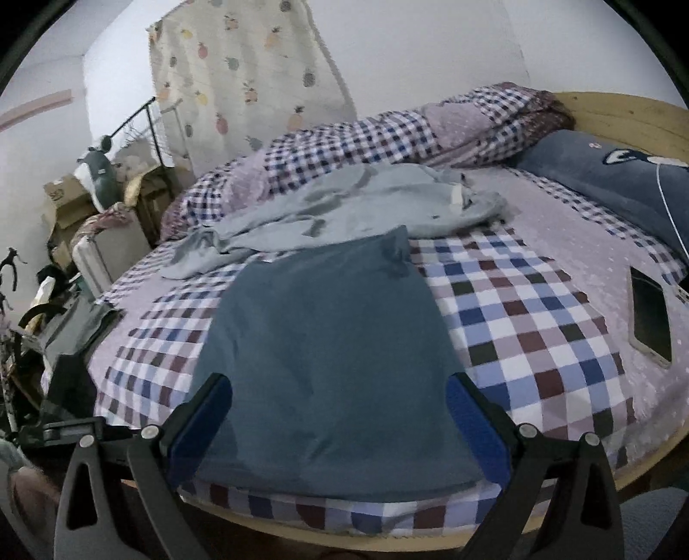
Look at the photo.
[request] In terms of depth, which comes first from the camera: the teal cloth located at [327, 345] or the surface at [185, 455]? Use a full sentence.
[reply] Looking at the teal cloth located at [327, 345] and the surface at [185, 455], the camera sits closer to the surface at [185, 455].
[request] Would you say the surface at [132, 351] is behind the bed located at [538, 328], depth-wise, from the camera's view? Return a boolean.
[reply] True
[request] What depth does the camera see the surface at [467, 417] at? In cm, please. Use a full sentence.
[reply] The surface at [467, 417] is at a depth of 8.5 cm.
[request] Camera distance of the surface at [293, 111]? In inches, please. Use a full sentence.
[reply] The surface at [293, 111] lies at roughly 46.5 in from the camera.
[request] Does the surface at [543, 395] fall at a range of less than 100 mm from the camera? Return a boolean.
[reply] False
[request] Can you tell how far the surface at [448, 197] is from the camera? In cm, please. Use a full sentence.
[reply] In this image, the depth of the surface at [448, 197] is roughly 49.5 cm.
